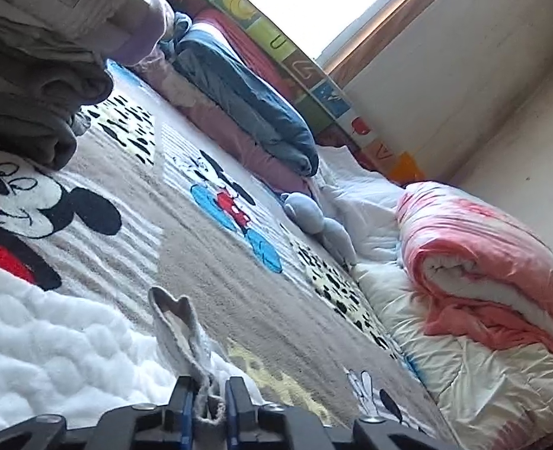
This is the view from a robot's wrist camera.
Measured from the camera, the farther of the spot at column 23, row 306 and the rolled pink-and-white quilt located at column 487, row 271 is the rolled pink-and-white quilt located at column 487, row 271.
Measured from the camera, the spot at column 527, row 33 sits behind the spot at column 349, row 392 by 1296mm.
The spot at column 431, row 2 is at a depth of 1674mm.
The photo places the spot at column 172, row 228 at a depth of 465mm.
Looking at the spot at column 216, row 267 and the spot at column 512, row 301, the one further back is the spot at column 512, row 301.
